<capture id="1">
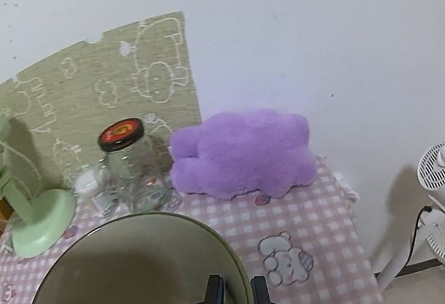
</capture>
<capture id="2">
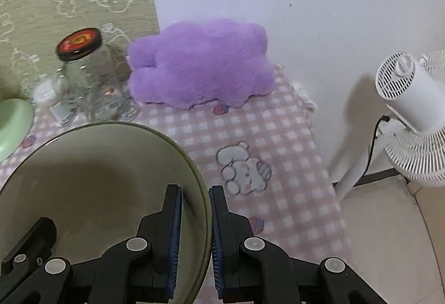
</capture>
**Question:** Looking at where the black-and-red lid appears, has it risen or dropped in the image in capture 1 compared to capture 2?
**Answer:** dropped

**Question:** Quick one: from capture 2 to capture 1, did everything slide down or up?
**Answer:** down

